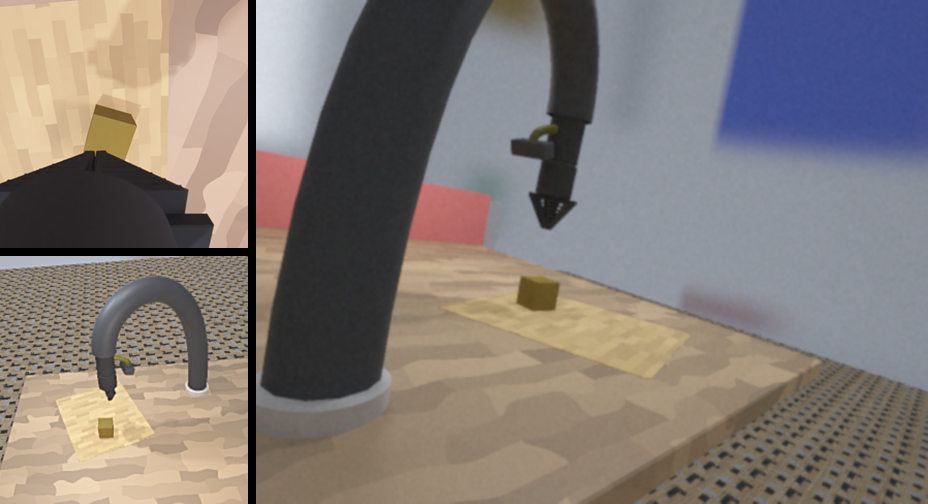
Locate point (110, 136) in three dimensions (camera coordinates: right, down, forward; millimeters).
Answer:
(-16, 14, 207)

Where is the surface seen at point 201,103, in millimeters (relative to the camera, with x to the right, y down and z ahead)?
(104, -28, 259)

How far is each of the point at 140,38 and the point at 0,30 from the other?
163mm

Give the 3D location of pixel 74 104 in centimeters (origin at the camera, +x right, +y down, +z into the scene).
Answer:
(-6.6, -2.7, 24.0)

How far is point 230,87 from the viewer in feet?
0.840

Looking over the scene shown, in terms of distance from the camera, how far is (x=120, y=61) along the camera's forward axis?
0.229m

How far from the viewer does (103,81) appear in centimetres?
23.5

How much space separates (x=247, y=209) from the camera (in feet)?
1.081

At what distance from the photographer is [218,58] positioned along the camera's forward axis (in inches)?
9.53

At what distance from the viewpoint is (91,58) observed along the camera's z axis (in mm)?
225

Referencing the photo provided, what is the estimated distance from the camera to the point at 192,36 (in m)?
0.230

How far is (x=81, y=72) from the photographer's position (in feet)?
0.749

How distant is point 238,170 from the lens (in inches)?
11.86
